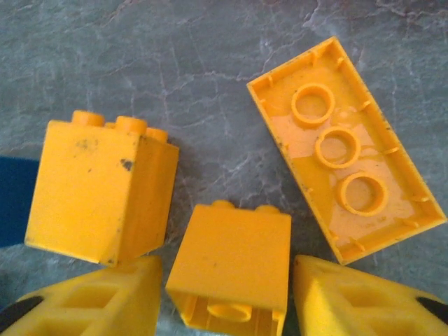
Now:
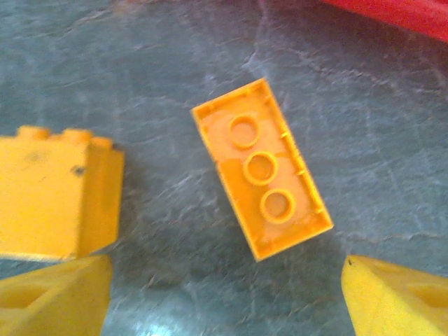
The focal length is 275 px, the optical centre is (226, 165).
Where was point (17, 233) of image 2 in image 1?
[64, 223]
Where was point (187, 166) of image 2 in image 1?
[245, 148]
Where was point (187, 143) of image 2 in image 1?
[243, 120]
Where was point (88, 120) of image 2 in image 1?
[135, 105]
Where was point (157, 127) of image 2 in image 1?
[208, 106]
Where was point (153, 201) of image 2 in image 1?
[208, 189]
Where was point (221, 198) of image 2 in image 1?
[287, 182]
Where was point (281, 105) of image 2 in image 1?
[356, 65]
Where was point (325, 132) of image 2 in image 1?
[419, 92]
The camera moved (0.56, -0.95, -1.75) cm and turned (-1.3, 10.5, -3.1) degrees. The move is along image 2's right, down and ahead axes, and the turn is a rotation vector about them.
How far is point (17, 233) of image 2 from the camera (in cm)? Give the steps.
Same point in image 1: (64, 223)
Lens distortion: small
With the camera's turn undone = (64, 223) rotated by (1.3, -10.5, 3.1) degrees = (-15, 213)
Parallax in x = -15 - 17 = -32 px
Pixels from centre = -15 - 226 = -241 px
Depth = (focal length * move right - pixels from centre * move ahead) / parallax = (275 * 0.56 - (-241) * (-1.75)) / (-32) = (154 - 421.75) / (-32) = -267.75 / (-32) = 8.4 cm
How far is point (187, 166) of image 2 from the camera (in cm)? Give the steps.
Same point in image 1: (245, 148)
Lens distortion: small
With the camera's turn undone = (245, 148) rotated by (1.3, -10.5, 3.1) degrees = (196, 141)
Parallax in y = 141 - 166 = -25 px
Pixels from centre = 141 - 165 = -24 px
Depth = (focal length * move down - pixels from centre * move ahead) / parallax = (275 * (-0.95) - (-24) * (-1.75)) / (-25) = (-261.25 - 42) / (-25) = -303.25 / (-25) = 12.1 cm
